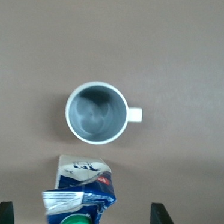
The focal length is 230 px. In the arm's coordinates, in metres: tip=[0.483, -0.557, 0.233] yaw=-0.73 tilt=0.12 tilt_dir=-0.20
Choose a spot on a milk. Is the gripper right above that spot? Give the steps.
Milk: at (77, 218)
Where the gripper would land: (79, 195)
Gap right in the image ≈ -0.002 m
Gap up in the image ≈ -0.020 m
Image right, in the arm's axes = (cos(yaw), sin(yaw)) = (cos(-0.73), sin(-0.73)) = (0.745, -0.667)
Image up, in the arm's axes = (-sin(yaw), cos(yaw)) = (0.667, 0.745)
Move = gap right × image right + gap up × image up = -0.002 × (0.745, -0.667) + (-0.020) × (0.667, 0.745) = (-0.015, -0.014) m
New position = tip + move = (0.483, -0.557) + (-0.015, -0.014) = (0.468, -0.571) m
Length of the move = √((-0.015)² + (-0.014)²) = 0.021 m
Lined up (within 0.02 m)? 0.021 ≥ 0.02, so no
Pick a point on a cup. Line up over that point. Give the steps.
Cup: at (96, 112)
Where the gripper would land: (79, 195)
Gap right in the image ≈ 0.035 m
Gap up in the image ≈ 0.087 m
Image right, in the arm's axes = (cos(yaw), sin(yaw)) = (cos(-0.73), sin(-0.73)) = (0.745, -0.667)
Image up, in the arm's axes = (-sin(yaw), cos(yaw)) = (0.667, 0.745)
Move = gap right × image right + gap up × image up = 0.035 × (0.745, -0.667) + 0.087 × (0.667, 0.745) = (0.084, 0.041) m
New position = tip + move = (0.483, -0.557) + (0.084, 0.041) = (0.567, -0.516) m
Length of the move = √(0.084² + 0.041²) = 0.093 m
Already lined up (within 0.02 m)? 0.093 ≥ 0.02, so no
